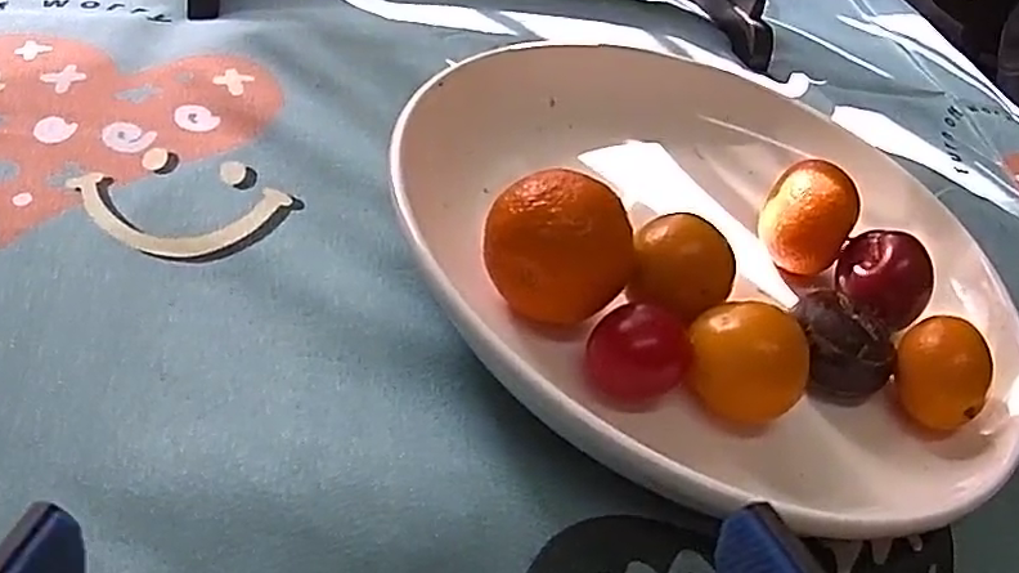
In actual dimensions, is the orange near x=559, y=236 or the red tomato near x=637, y=352 shorter in length? the red tomato
Suppose the fruit near x=945, y=357 doesn't move. Would the white plate near x=687, y=137 have to travel farther from the camera or closer to the camera to reach it? closer
depth check: moving the white plate near x=687, y=137 to the orange near x=559, y=236, does it go closer to the camera or farther from it? closer
Taking the fruit near x=945, y=357 as the fixed target, in which direction, right or left, must the white plate near x=687, y=137 travel within the frame? right
The white plate near x=687, y=137 is fixed in place. Closer to the camera or farther from it: which way does the red tomato near x=637, y=352 have to go to reach it? farther
Judging by the image, which way, down or up, should the red tomato near x=637, y=352 go to reach the white plate near x=687, y=137? up
